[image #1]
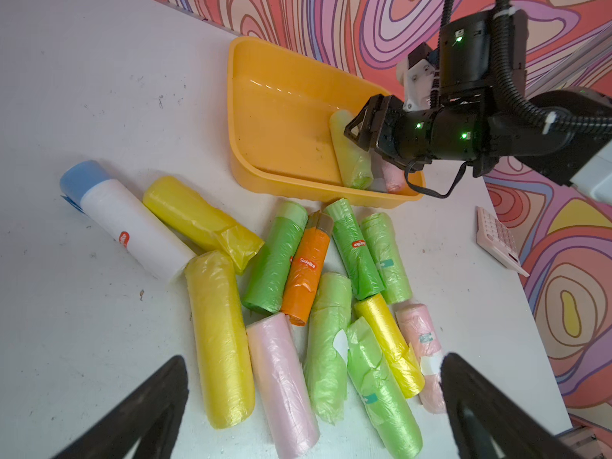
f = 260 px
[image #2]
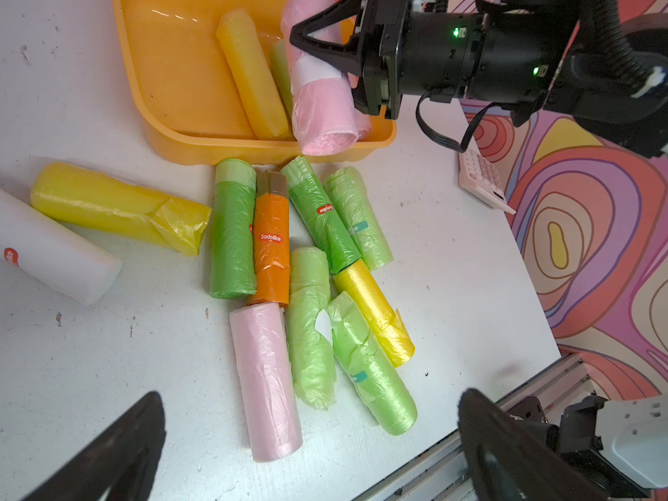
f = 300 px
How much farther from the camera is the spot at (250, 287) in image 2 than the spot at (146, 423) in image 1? 8.6 inches.
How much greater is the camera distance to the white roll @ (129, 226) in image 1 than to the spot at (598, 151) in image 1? 2.8 inches.
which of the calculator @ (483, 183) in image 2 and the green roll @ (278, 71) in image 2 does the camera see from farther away The calculator.
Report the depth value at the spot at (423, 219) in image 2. 21.2 inches.
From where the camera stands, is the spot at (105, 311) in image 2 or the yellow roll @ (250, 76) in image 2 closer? The spot at (105, 311) in image 2.
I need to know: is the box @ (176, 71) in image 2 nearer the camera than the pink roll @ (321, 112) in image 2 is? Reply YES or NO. NO.
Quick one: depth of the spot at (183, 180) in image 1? 13.8 inches.
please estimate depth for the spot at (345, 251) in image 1 15.3 inches.
